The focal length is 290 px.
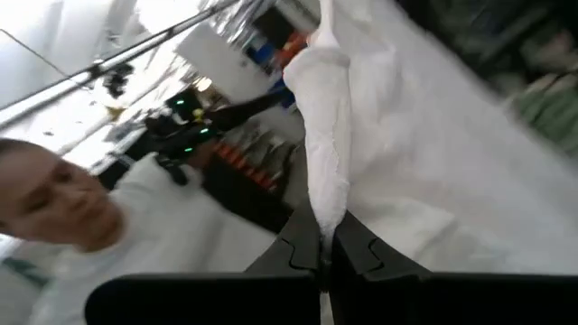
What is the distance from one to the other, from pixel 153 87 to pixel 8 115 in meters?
1.401

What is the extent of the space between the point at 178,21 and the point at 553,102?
389.8 cm

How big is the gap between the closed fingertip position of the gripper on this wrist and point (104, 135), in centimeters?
390.0

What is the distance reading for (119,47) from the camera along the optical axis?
10.974 ft

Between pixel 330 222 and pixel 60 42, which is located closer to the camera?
pixel 330 222

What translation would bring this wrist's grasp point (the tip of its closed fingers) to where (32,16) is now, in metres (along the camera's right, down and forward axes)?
(-2.117, -1.214, 2.259)

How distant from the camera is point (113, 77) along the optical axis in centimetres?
337.1

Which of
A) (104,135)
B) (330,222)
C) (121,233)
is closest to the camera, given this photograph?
(330,222)

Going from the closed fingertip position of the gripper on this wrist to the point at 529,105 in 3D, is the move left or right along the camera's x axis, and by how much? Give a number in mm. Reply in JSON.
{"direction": "right", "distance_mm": 526}

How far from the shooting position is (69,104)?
10.398ft

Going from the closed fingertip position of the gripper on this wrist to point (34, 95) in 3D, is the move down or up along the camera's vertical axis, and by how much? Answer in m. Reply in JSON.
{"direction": "up", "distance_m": 0.680}

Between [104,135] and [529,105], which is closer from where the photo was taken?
[529,105]

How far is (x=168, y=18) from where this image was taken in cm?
352.5

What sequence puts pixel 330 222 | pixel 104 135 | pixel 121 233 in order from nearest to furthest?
1. pixel 330 222
2. pixel 121 233
3. pixel 104 135

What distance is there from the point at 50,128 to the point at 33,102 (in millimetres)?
381

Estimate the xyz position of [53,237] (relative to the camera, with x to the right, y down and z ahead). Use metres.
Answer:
(-0.315, 0.099, 0.386)

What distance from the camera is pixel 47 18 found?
2.477 m

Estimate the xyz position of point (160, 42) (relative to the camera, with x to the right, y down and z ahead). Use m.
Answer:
(-1.583, -1.466, 3.542)

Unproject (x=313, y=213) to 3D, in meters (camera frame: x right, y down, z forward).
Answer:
(0.007, 0.015, 0.090)

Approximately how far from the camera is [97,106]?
331.4 centimetres

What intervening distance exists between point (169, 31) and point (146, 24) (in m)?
0.253

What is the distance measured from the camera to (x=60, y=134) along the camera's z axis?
3159 mm

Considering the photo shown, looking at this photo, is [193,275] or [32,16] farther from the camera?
[32,16]

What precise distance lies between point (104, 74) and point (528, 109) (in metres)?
3.859

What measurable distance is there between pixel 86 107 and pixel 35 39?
0.886m

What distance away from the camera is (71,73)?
306.2cm

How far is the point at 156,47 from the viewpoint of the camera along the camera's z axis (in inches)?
139.02
